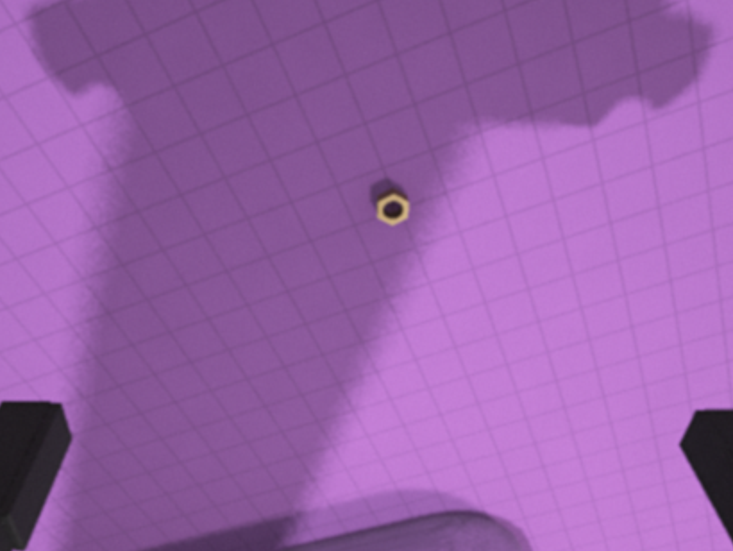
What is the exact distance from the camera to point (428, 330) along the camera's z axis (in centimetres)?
23.7

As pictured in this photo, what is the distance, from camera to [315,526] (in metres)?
0.299

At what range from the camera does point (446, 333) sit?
0.239 meters

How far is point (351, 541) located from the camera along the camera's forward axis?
301mm

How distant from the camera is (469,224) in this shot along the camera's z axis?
0.213m

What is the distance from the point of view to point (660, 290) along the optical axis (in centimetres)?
23.2

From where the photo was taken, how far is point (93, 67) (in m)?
0.179

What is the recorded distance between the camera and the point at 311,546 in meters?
0.306

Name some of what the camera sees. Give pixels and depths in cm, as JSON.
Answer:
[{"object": "nut", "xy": [397, 213], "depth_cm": 20.7}]
